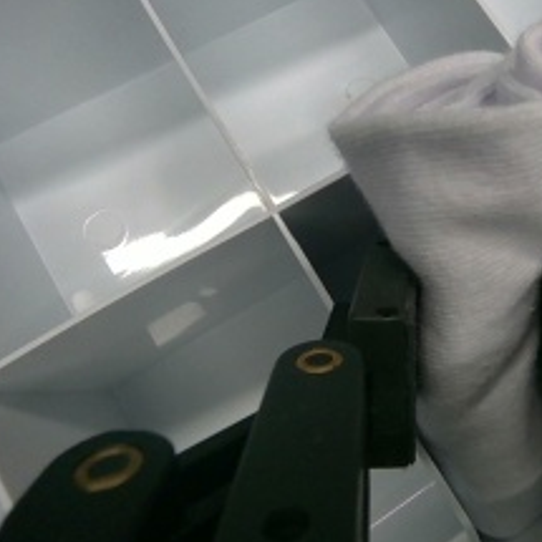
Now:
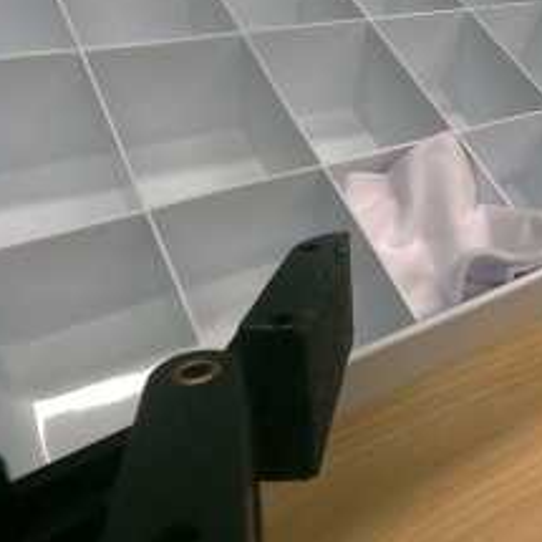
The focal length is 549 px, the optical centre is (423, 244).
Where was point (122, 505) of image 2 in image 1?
on the gripper
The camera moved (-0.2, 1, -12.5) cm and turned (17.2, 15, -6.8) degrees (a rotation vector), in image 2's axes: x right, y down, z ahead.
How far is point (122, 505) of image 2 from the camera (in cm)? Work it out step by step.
Match in image 1: it moves with the camera, so can't triangulate
Estimated depth: about 5.0 cm
